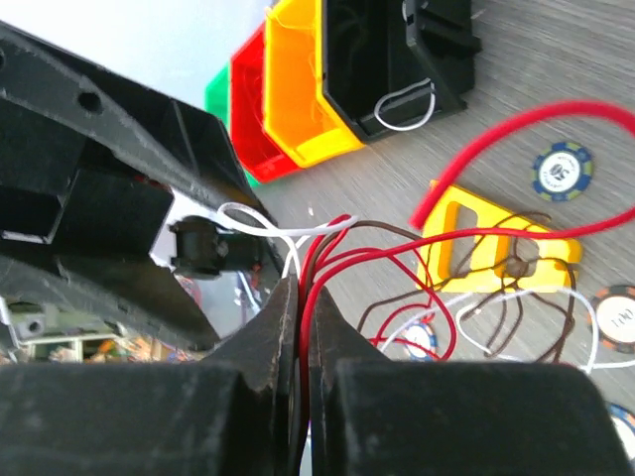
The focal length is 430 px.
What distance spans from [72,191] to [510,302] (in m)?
0.29

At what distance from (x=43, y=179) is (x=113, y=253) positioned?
47 mm

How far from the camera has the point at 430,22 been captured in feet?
1.02

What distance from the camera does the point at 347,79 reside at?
0.41m

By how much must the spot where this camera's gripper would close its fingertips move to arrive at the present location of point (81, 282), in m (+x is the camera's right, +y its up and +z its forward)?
(-0.092, -0.001, 0.024)

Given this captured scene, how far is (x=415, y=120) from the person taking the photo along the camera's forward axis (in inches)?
14.20

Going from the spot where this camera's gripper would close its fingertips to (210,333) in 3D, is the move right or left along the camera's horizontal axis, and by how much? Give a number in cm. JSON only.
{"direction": "left", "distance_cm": 4.1}

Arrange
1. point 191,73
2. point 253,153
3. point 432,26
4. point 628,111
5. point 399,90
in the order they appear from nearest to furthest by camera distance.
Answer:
point 628,111
point 432,26
point 399,90
point 253,153
point 191,73

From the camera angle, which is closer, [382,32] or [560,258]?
[560,258]

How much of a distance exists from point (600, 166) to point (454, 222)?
0.12 meters

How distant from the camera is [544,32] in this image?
30.3cm

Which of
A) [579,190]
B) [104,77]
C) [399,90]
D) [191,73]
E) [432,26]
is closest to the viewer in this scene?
[104,77]

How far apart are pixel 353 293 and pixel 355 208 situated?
0.311ft

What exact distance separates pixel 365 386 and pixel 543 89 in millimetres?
332

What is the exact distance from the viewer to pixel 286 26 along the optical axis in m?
0.51

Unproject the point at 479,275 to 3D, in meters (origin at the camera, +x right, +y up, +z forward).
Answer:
(0.122, -0.028, 0.325)

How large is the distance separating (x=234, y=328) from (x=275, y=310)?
2.306 ft

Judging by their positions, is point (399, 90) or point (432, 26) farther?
point (399, 90)

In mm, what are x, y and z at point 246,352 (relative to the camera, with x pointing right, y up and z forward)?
(-14, -22, 82)

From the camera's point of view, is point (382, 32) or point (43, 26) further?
point (43, 26)

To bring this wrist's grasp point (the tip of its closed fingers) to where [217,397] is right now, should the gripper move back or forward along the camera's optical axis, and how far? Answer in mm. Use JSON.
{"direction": "back", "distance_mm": 115}

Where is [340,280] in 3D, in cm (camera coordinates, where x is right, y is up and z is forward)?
(2.7, -5.0, 50.6)

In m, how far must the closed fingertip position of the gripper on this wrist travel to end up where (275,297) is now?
0.03

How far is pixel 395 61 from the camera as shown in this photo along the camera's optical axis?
431 mm

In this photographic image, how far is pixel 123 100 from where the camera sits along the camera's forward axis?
17.4cm

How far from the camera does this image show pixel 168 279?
210 mm

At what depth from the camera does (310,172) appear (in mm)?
573
